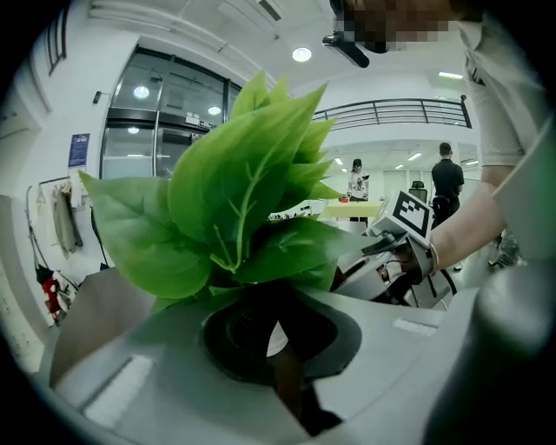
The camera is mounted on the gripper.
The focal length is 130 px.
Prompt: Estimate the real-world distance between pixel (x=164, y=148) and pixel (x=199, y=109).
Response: Approximately 1.13 m.

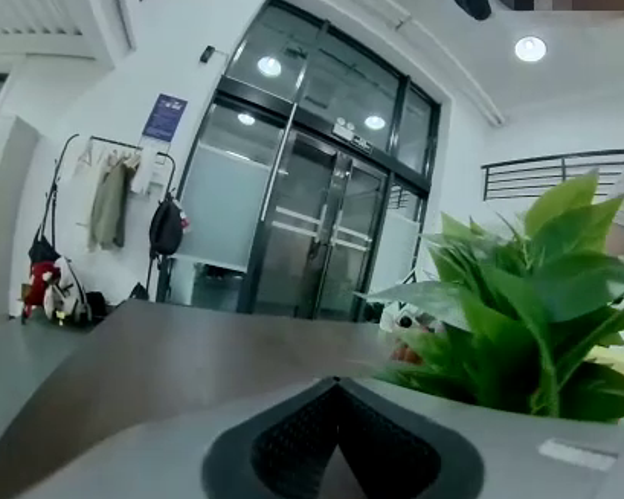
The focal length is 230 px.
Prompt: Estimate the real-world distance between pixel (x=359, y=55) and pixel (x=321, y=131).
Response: Approximately 1.56 m.

